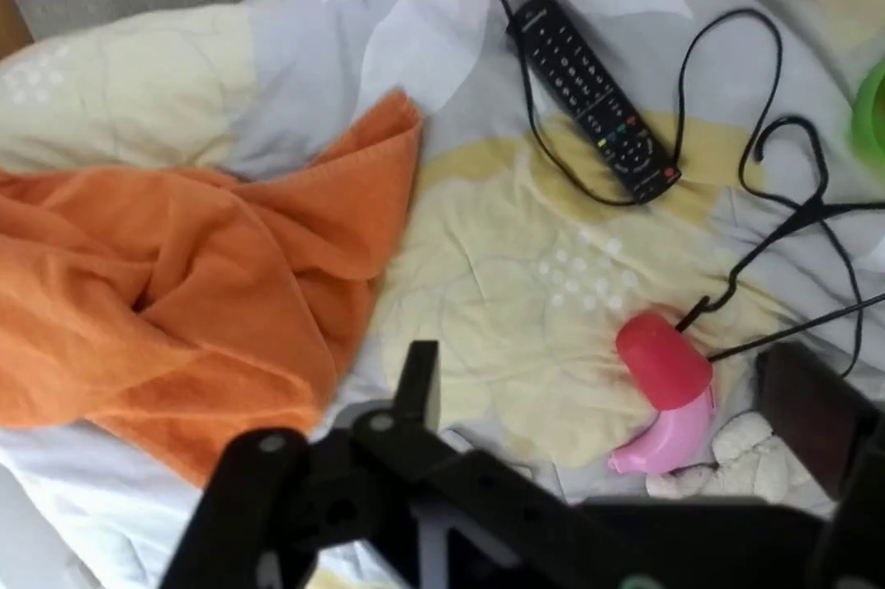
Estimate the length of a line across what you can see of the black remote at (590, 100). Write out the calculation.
Physical span ≈ 4.7 cm
Opposite edges: (571, 114), (615, 82)
Span in pixels = √((615 − 571)² + (114 − 82)²) = 54 px
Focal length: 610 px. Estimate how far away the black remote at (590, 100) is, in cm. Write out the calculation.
Depth = focal length × physical span ÷ span in pixels = 610 × 4.7 ÷ 54 = 53.1 cm
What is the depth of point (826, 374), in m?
0.137
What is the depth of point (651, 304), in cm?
64.3
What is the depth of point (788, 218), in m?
0.606
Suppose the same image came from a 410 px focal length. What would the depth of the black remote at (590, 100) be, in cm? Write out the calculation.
Depth = focal length × physical span ÷ span in pixels = 410 × 4.7 ÷ 54 = 35.7 cm
